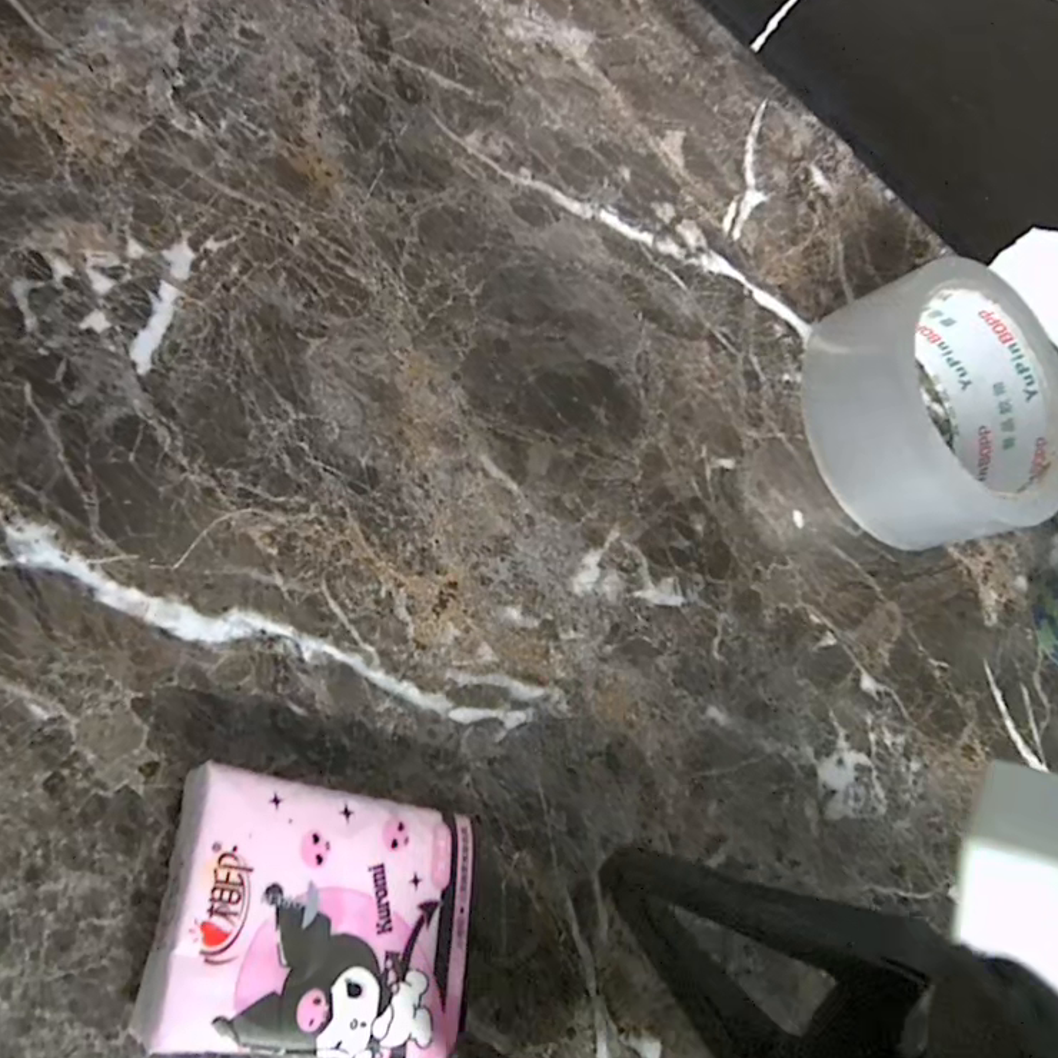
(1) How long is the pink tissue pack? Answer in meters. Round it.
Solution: around 0.07 metres
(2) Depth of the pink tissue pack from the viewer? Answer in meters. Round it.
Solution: About 0.21 metres from the camera.
